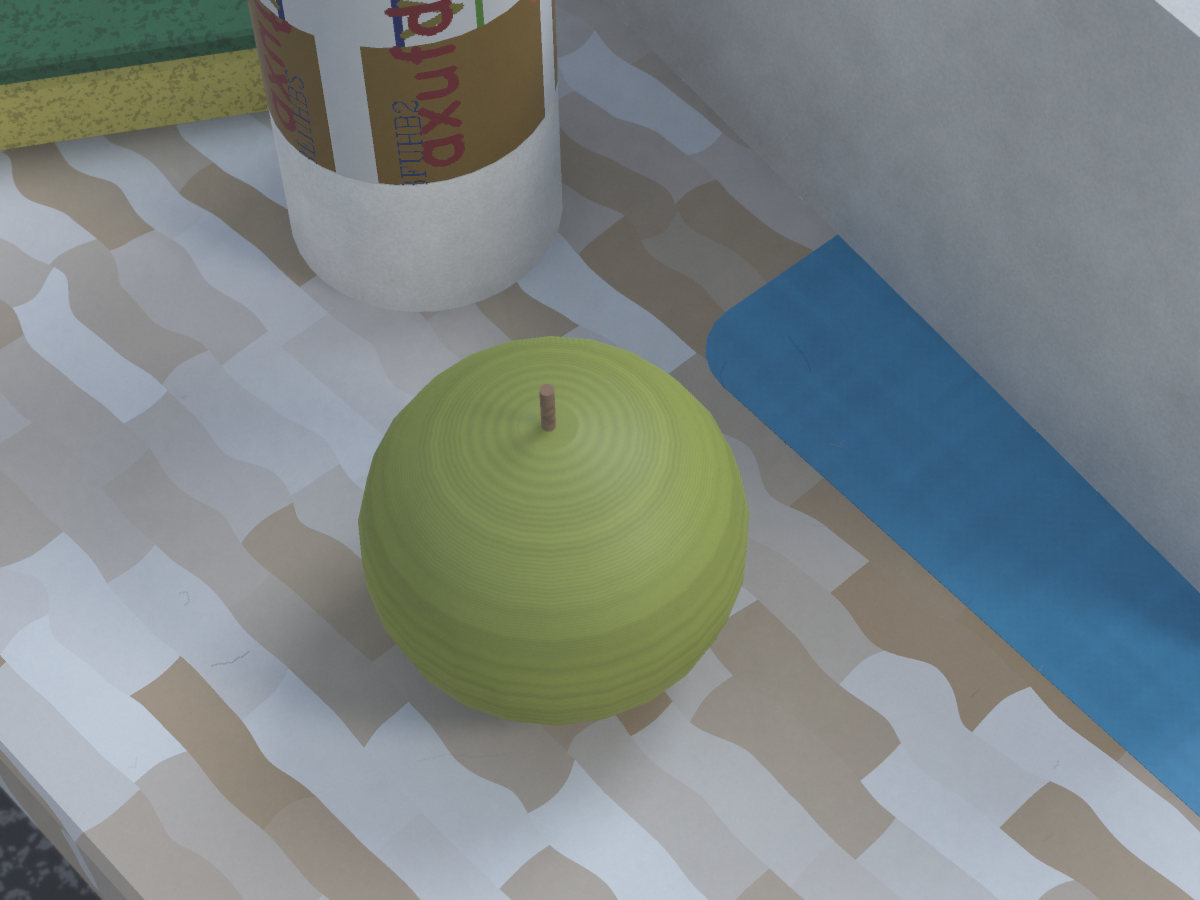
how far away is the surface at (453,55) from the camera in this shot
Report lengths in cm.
It's about 41.8 centimetres away.

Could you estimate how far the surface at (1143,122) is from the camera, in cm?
It's about 37.6 centimetres away.

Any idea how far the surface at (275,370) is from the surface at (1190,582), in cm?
Estimated: 19.0 centimetres.

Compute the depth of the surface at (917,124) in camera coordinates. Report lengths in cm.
The surface at (917,124) sits about 43.7 centimetres away.

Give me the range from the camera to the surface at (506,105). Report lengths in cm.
About 43.7 centimetres.

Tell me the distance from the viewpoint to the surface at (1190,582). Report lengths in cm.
43.5 centimetres, roughly.

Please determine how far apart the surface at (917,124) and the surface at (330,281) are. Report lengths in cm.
Somewhere around 13.0 centimetres.

